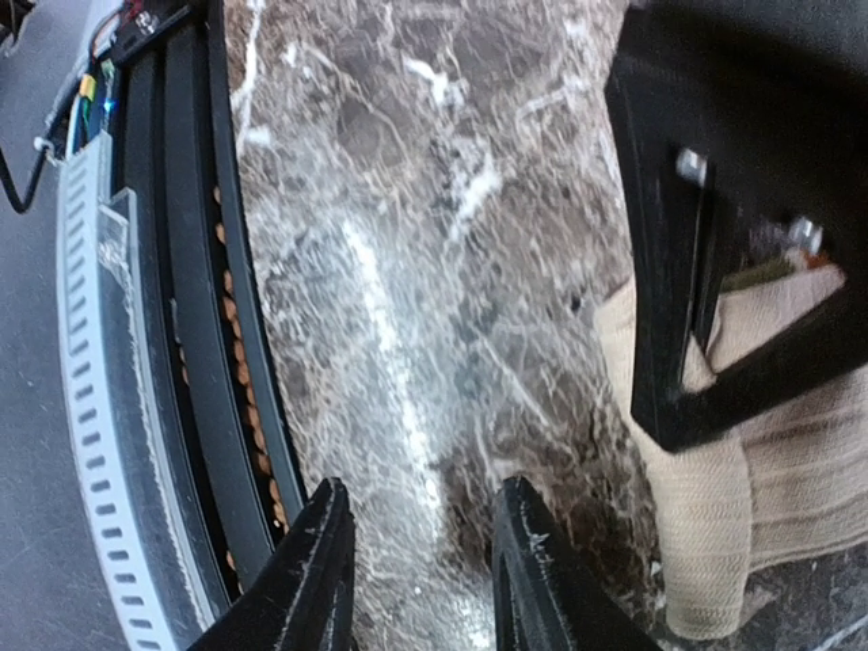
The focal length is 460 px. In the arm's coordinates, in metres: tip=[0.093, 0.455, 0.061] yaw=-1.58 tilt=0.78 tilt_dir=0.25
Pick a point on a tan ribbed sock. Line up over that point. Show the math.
Tan ribbed sock: pixel (773, 494)
Where the gripper would land: (470, 455)
Error right in the image ≈ 0.083 m
Error up in the image ≈ -0.012 m
Image right, in the arm's axes = (cos(yaw), sin(yaw)) = (cos(-1.58), sin(-1.58)) = (-0.009, -1.000)
Image up, in the arm's axes = (-sin(yaw), cos(yaw)) = (1.000, -0.009)
Move = error right × image right + error up × image up = 0.083 × (-0.009, -1.000) + (-0.012) × (1.000, -0.009) = (-0.013, -0.083) m
New position = tip + move = (0.093, 0.455) + (-0.013, -0.083) = (0.080, 0.372) m
Length of the move = √((-0.013)² + (-0.083)²) = 0.084 m
Lined up already (within 0.02 m)? 0.084 ≥ 0.02, so no
